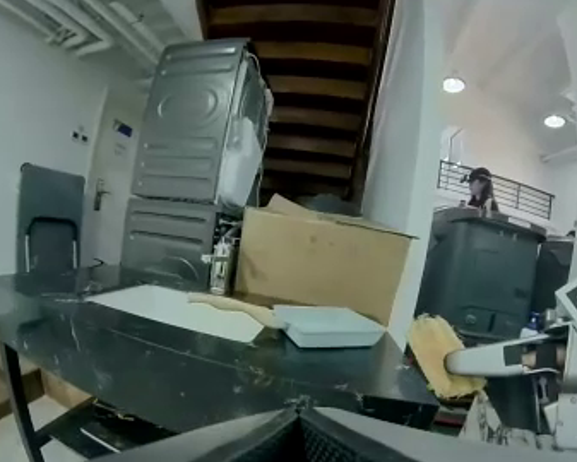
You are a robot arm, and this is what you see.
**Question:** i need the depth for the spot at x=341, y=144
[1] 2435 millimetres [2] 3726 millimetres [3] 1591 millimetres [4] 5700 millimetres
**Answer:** 1

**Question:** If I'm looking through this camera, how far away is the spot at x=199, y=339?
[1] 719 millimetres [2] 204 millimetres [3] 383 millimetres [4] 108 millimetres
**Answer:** 3

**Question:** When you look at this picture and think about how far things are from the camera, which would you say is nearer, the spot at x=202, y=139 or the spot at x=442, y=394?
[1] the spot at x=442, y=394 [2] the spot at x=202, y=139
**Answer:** 1

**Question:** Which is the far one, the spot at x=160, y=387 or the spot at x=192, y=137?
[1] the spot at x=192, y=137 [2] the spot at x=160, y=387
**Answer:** 1

